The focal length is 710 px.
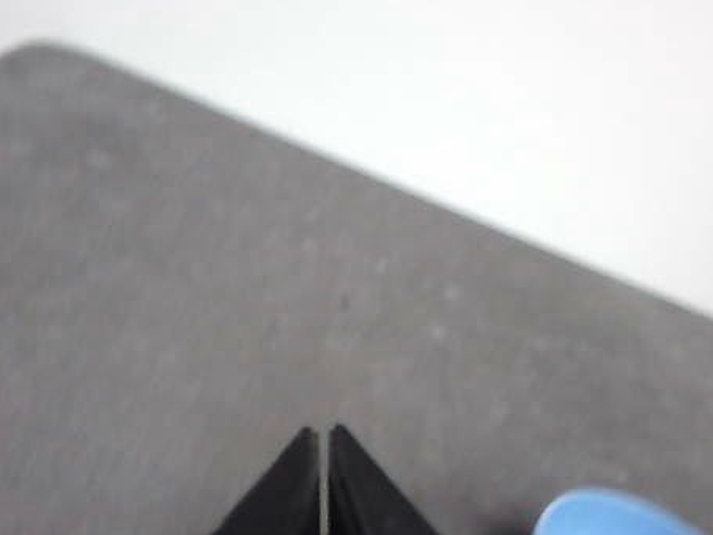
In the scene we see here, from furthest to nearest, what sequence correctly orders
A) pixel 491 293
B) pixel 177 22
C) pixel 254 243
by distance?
pixel 177 22, pixel 491 293, pixel 254 243

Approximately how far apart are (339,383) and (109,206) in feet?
0.67

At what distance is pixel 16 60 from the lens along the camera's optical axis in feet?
2.07

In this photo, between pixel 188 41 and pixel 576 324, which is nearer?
pixel 576 324

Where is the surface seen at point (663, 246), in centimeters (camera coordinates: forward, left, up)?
(78.5, -32.8, 2.3)

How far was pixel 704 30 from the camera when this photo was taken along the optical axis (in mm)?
682

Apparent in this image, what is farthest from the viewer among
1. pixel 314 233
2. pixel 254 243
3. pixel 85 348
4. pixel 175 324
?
pixel 314 233

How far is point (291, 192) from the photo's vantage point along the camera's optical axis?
635 mm

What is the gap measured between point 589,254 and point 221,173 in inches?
16.36

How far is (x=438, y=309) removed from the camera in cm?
56.3

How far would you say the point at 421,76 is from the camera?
70.3 cm

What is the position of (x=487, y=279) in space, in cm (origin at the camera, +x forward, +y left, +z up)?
(65.3, -11.8, -1.1)

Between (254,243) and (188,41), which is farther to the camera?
(188,41)

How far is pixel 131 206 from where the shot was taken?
1.633ft

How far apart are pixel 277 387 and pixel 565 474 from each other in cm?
19.0

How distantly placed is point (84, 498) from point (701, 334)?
2.189ft

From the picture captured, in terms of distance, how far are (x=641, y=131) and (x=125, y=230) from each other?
1.697 ft

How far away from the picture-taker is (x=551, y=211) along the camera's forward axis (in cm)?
76.7

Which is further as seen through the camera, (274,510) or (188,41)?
(188,41)

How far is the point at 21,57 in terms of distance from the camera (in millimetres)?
642

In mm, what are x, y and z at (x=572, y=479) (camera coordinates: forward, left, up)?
(448, -133, -131)

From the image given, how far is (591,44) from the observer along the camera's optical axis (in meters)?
0.69

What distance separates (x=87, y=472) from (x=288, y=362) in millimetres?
148
